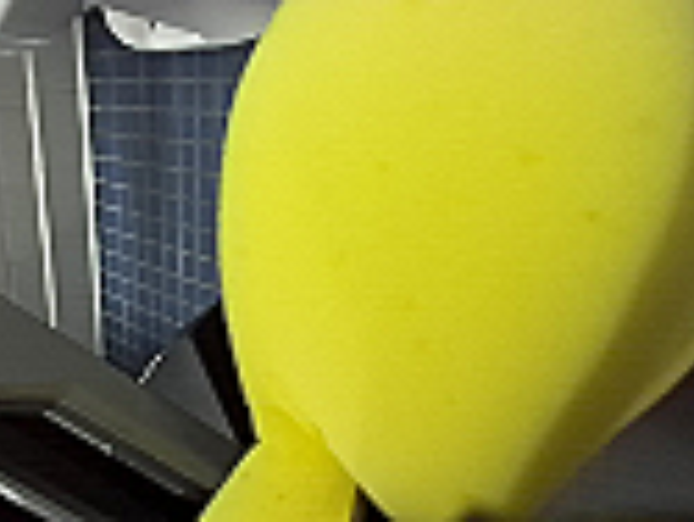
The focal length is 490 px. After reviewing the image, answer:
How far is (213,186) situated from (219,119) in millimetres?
108

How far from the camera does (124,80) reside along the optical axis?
0.874 m

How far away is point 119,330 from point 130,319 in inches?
2.26

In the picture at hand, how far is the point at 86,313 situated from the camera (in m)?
0.966

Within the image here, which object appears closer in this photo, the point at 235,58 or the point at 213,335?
the point at 213,335

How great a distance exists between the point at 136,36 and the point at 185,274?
16.35 inches

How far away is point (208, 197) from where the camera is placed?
813 millimetres

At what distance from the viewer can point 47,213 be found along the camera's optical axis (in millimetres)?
901

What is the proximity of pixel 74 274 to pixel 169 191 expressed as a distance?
0.920 feet

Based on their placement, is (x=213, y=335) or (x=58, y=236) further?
(x=58, y=236)

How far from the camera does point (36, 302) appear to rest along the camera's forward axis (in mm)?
911

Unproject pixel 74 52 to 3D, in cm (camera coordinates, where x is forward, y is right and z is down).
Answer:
(91.9, -52.9, -40.5)

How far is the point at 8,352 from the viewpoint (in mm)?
249

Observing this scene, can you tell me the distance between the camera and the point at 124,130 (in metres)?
0.901

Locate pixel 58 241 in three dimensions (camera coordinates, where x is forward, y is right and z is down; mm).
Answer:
(920, -564, -38)

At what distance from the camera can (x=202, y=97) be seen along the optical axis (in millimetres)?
769
